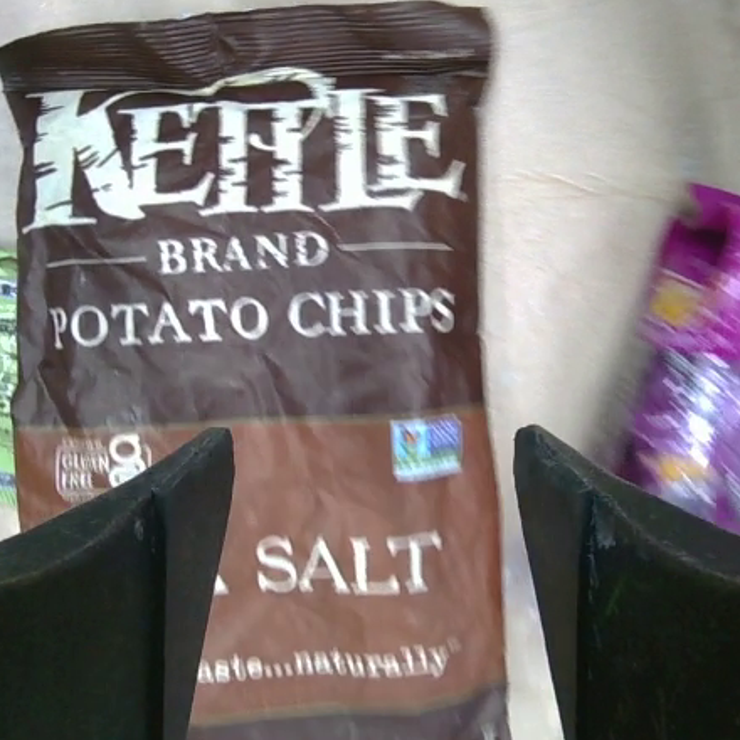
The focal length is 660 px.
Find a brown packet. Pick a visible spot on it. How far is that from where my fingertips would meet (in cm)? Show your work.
Where the fingertips would meet: at (372, 439), depth ≈ 15.0 cm
Brown packet: at (249, 184), depth ≈ 21.5 cm
Ahead = object depth − fingertip depth = 21.5 − 15.0 = 6.5 cm
Right of the fingertips ≈ -4.1 cm
Down from the fingertips ≈ -7.6 cm
Distance = √(ahead² + right² + down²) = √(6.5² + (-4.1)² + (-7.6)²) = 10.8 cm
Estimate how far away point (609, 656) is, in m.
0.090
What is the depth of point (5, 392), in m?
0.242
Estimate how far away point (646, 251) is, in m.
0.252
